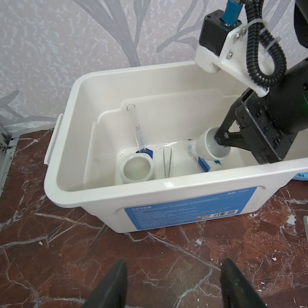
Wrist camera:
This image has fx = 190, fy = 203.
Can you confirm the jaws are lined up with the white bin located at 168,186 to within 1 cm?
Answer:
No
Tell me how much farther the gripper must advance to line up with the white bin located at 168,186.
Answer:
10.8 cm
